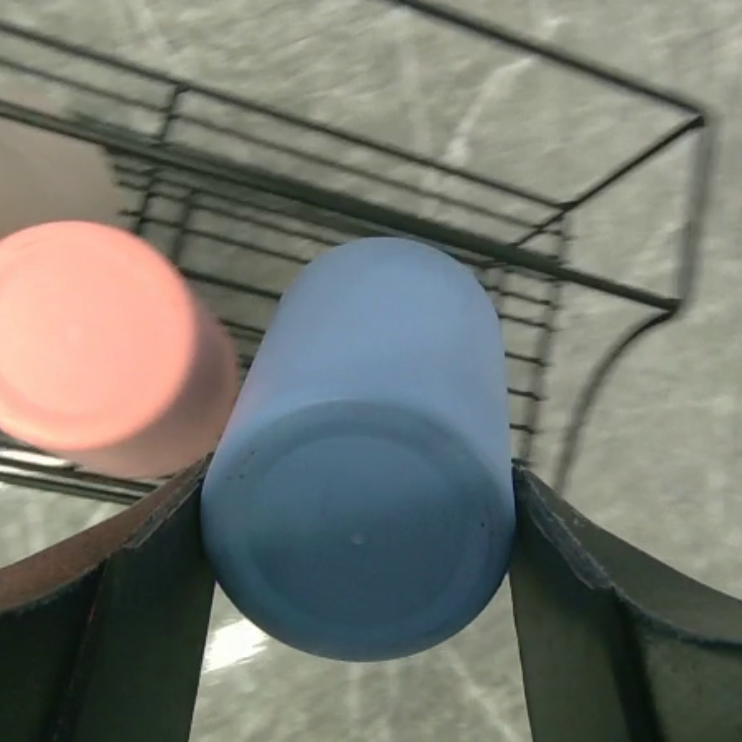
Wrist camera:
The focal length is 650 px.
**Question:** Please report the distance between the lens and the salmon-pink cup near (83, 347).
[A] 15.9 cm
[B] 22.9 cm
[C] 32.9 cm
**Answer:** A

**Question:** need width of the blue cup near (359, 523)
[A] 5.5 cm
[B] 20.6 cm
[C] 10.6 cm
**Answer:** A

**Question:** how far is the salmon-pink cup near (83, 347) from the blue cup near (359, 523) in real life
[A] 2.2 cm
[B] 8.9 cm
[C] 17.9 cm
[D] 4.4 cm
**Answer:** B

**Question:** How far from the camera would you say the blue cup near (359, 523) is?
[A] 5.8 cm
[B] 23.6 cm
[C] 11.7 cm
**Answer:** C

